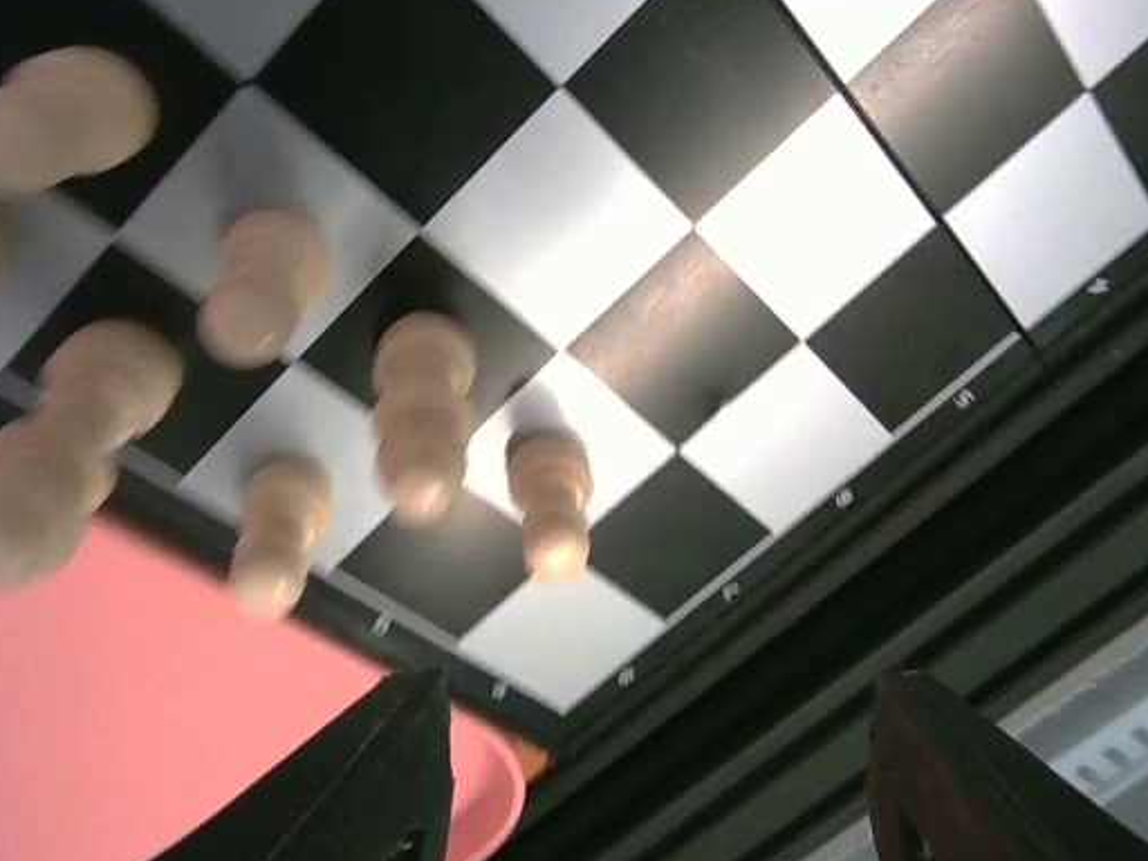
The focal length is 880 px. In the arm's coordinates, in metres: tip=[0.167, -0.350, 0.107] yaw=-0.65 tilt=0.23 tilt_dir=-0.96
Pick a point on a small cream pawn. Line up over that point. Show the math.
Small cream pawn: at (274, 267)
Spot straight below the gripper: (574, 400)
Error right in the image ≈ -0.043 m
Error up in the image ≈ 0.035 m
Image right, in the arm's axes = (cos(yaw), sin(yaw)) = (cos(-0.65), sin(-0.65)) = (0.796, -0.605)
Image up, in the arm's axes = (-sin(yaw), cos(yaw)) = (0.605, 0.796)
Move = error right · image right + error up · image up = -0.043 · (0.796, -0.605) + 0.035 · (0.605, 0.796) = (-0.013, 0.054) m
Target = tip + move = (0.167, -0.350) + (-0.013, 0.054) = (0.154, -0.296) m
Length of the move = √((-0.013)² + 0.054²) = 0.056 m
Lined up already (within 0.02 m)? 0.056 ≥ 0.02, so no
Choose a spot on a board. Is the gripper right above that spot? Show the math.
Board: at (763, 162)
Spot straight below the gripper: (574, 400)
Error right in the image ≈ 0.032 m
Error up in the image ≈ 0.042 m
Image right, in the arm's axes = (cos(yaw), sin(yaw)) = (cos(-0.65), sin(-0.65)) = (0.796, -0.605)
Image up, in the arm's axes = (-sin(yaw), cos(yaw)) = (0.605, 0.796)
Move = error right · image right + error up · image up = 0.032 · (0.796, -0.605) + 0.042 · (0.605, 0.796) = (0.051, 0.014) m
Target = tip + move = (0.167, -0.350) + (0.051, 0.014) = (0.218, -0.336) m
Length of the move = √(0.051² + 0.014²) = 0.053 m
Lined up (within 0.02 m)? 0.053 ≥ 0.02, so no
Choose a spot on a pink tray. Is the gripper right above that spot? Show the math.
Pink tray: at (119, 700)
Spot straight below the gripper: (574, 400)
Error right in the image ≈ -0.103 m
Error up in the image ≈ -0.072 m
Image right, in the arm's axes = (cos(yaw), sin(yaw)) = (cos(-0.65), sin(-0.65)) = (0.796, -0.605)
Image up, in the arm's axes = (-sin(yaw), cos(yaw)) = (0.605, 0.796)
Move = error right · image right + error up · image up = -0.103 · (0.796, -0.605) + (-0.072) · (0.605, 0.796) = (-0.126, 0.005) m
Target = tip + move = (0.167, -0.350) + (-0.126, 0.005) = (0.041, -0.345) m
Length of the move = √((-0.126)² + 0.005²) = 0.126 m
Lined up (within 0.02 m)? 0.126 ≥ 0.02, so no
